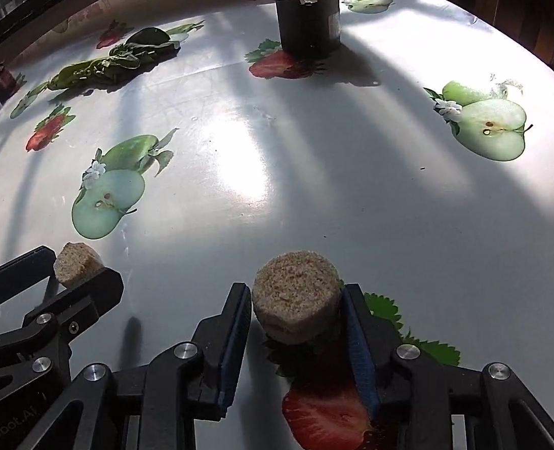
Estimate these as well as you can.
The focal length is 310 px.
Operator: Depth of pixel x=216, y=270 from the viewer? Tell me briefly.
Robot: The camera depth at pixel x=216, y=270 is 14.7 cm.
Operator: Quick one: pixel x=220, y=270 or pixel x=182, y=379, which is farther out from the camera? Answer in a sentence.
Robot: Ranking pixel x=182, y=379 and pixel x=220, y=270 by depth, the farther comes out as pixel x=220, y=270.
Operator: i need the depth for pixel x=40, y=91
Tell me briefly.
Robot: Measured from the camera, pixel x=40, y=91 is 35.2 cm away.
Operator: Please identify which of pixel x=361, y=72 and pixel x=198, y=51 is nearest the camera. Answer in a sentence.
Robot: From the camera's viewpoint, the closer of pixel x=361, y=72 and pixel x=198, y=51 is pixel x=361, y=72.
Operator: Find the distance between pixel x=220, y=270 and pixel x=361, y=72. Answer in a sentence.
Robot: The actual distance between pixel x=220, y=270 and pixel x=361, y=72 is close to 19.2 cm.
